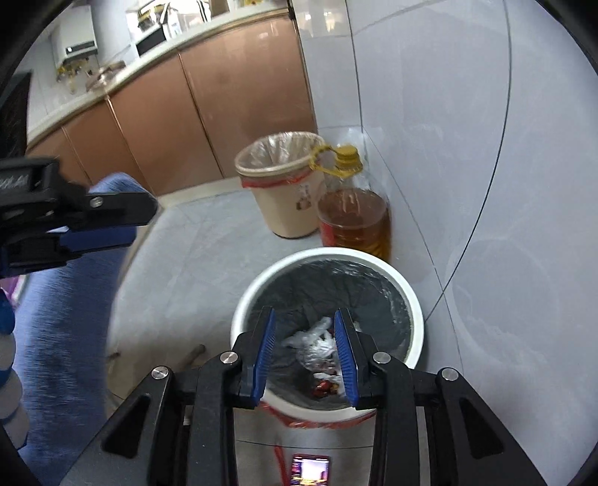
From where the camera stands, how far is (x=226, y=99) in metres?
0.72

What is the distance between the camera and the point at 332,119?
630mm

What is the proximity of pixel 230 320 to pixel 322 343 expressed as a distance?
1.035 feet

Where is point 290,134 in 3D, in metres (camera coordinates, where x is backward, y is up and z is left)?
(-0.716, 0.411, 0.045)

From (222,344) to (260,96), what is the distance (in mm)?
862

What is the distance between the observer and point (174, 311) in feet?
2.17

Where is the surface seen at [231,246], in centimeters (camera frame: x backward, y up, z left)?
(-81.0, 2.7, 26.1)

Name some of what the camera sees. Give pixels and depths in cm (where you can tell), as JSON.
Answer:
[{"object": "black liner", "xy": [385, 305], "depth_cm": 33.0}, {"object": "clear liner", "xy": [283, 151]}]

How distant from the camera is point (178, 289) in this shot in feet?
2.37

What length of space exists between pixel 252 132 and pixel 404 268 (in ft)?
2.59

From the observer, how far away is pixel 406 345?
0.26 meters

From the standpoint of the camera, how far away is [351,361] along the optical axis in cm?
8.2

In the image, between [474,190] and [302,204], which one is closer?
[474,190]

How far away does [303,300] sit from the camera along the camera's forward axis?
1.323 ft

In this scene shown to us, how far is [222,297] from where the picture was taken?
669 millimetres

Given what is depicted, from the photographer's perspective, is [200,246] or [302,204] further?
[200,246]

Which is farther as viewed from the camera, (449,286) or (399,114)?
(399,114)

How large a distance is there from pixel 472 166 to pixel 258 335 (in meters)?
0.20
